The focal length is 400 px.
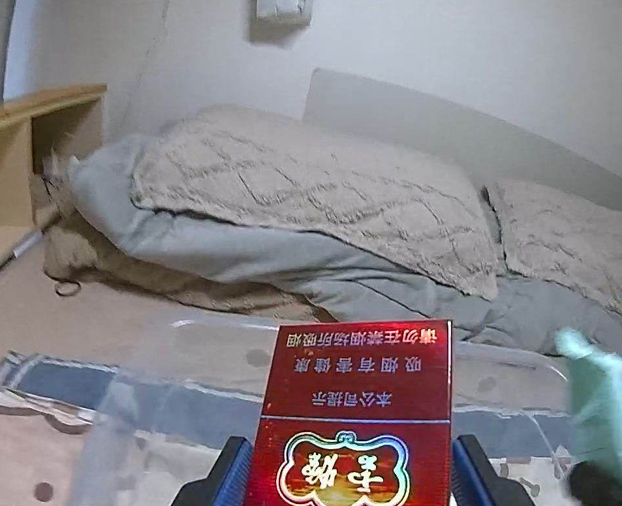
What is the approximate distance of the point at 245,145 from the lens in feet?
2.328

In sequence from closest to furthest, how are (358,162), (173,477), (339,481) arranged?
(339,481) < (173,477) < (358,162)

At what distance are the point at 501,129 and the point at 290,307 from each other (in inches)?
30.26

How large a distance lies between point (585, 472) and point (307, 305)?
55.8 cm

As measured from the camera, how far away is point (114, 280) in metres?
0.673

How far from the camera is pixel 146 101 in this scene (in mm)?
965

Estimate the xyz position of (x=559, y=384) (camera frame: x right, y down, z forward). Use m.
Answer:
(0.229, 0.111, 0.303)

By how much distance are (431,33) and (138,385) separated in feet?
3.315

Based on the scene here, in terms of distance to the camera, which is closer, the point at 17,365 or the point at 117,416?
the point at 117,416

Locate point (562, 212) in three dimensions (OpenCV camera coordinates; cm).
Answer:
(56.1, -11.9, 78.6)

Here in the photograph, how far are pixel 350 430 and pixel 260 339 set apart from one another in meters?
0.209

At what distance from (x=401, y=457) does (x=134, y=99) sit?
1.113 meters

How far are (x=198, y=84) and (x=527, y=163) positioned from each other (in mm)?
908

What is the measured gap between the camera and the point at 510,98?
37.38 inches

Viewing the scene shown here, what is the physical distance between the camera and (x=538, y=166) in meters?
1.013

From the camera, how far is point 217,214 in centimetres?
63.9

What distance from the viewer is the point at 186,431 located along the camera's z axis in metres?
0.407

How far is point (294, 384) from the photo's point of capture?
11.3 centimetres

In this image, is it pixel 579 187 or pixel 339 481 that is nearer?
pixel 339 481

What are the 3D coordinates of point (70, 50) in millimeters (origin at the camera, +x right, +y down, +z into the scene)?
(-670, -607, 878)

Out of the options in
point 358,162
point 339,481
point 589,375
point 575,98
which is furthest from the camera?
point 575,98

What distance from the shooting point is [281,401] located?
0.110 m

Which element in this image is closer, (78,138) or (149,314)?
(149,314)
